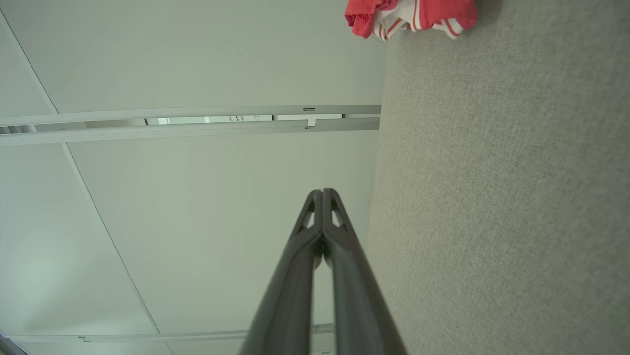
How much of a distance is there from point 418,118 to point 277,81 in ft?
1.729

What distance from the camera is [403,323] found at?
0.322m

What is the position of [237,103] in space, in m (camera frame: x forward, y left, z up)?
(0.714, 0.227, 0.212)

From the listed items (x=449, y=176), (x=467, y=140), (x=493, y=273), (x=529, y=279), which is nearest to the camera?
(x=529, y=279)

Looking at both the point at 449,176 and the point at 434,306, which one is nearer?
the point at 449,176

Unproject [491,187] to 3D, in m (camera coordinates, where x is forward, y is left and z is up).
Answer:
(0.167, -0.124, -0.009)

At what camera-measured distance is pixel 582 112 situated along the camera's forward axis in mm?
111

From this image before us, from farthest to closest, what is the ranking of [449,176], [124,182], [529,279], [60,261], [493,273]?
[60,261]
[124,182]
[449,176]
[493,273]
[529,279]

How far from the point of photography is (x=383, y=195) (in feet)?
1.330

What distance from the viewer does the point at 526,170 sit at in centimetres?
14.0

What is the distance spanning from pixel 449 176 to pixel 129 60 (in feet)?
2.680

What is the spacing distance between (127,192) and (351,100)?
2.581 ft

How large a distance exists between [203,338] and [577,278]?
141.9cm

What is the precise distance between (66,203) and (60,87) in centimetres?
38.9

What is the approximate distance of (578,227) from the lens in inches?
4.50

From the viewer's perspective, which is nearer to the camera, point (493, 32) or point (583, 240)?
point (583, 240)

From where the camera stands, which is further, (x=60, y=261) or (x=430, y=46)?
(x=60, y=261)

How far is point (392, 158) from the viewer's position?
1.163 ft

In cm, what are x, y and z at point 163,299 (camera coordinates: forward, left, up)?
(100.9, 64.2, -52.6)

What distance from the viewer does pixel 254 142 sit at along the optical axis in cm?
75.8

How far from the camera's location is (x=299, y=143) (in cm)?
77.2

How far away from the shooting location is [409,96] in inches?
11.48

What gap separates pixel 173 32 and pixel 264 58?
240 millimetres
